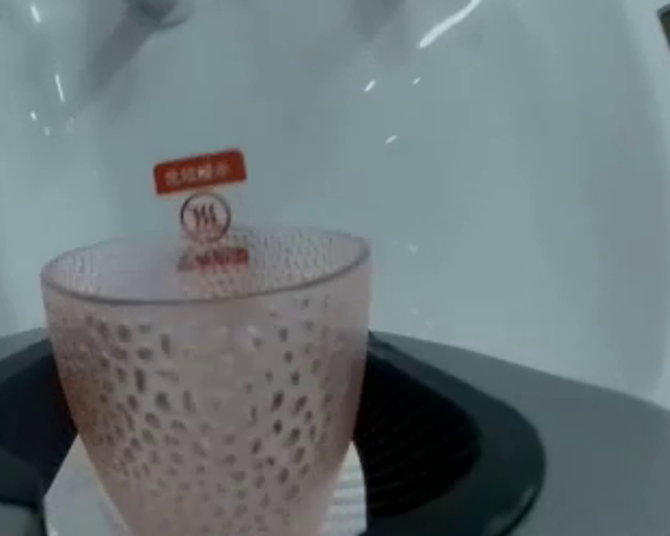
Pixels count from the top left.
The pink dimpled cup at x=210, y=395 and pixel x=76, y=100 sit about 4.5in from each other.
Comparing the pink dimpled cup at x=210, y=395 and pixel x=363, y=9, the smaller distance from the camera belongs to the pink dimpled cup at x=210, y=395.
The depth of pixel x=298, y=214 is 4.4in.
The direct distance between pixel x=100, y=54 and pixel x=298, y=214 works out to 3.9in.
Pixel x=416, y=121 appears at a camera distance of 4.4in.
